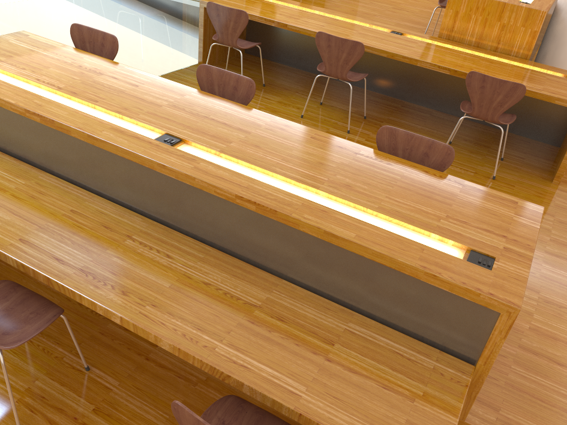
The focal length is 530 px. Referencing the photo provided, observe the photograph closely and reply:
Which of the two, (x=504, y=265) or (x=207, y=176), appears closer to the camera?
(x=504, y=265)

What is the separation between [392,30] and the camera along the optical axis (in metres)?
4.49

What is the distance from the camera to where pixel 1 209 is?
7.70 ft

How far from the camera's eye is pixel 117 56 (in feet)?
13.6

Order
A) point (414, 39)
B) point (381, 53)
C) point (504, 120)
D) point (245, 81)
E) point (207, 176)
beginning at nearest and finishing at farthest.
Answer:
point (207, 176)
point (245, 81)
point (504, 120)
point (381, 53)
point (414, 39)

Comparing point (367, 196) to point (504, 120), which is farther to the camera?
point (504, 120)

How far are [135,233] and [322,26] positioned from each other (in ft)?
9.03

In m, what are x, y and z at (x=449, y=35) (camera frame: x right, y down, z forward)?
(1.40, -1.49, 4.45)

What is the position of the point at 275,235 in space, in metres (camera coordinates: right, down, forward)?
(-0.03, 0.09, 2.11)

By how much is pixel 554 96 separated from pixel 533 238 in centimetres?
192

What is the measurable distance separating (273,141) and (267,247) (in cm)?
59

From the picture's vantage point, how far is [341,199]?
7.08 feet

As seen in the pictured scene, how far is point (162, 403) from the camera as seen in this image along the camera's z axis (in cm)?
233

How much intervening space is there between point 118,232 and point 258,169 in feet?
2.17

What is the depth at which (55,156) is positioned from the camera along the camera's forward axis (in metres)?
2.57

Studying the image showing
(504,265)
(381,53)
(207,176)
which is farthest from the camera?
(381,53)

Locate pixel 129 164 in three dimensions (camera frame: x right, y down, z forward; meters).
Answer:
(-0.67, -0.21, 2.34)

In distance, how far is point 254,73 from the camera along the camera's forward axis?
496 centimetres

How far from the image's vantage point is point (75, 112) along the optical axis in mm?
2509

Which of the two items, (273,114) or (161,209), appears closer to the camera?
(161,209)

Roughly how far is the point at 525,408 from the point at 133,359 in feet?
5.65

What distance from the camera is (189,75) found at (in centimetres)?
472

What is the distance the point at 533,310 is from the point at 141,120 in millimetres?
2135
